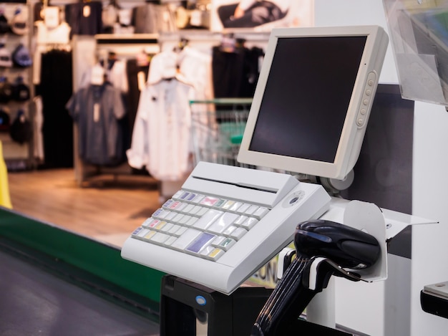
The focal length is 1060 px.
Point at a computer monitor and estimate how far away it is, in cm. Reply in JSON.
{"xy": [313, 99], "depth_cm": 214.6}
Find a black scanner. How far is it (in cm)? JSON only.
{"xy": [336, 243], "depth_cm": 197.0}
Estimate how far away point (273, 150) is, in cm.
217.6
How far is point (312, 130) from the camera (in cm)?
213.5
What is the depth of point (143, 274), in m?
2.68
